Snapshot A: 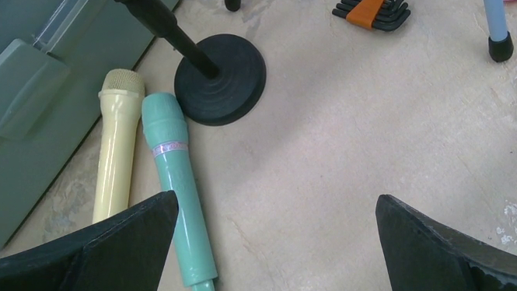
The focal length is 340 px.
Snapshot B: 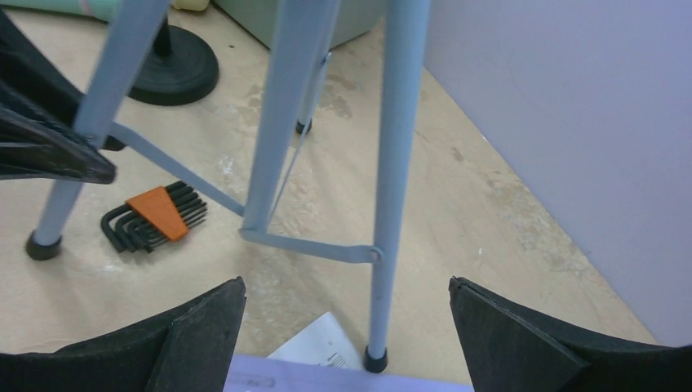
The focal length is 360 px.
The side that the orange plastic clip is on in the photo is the left.
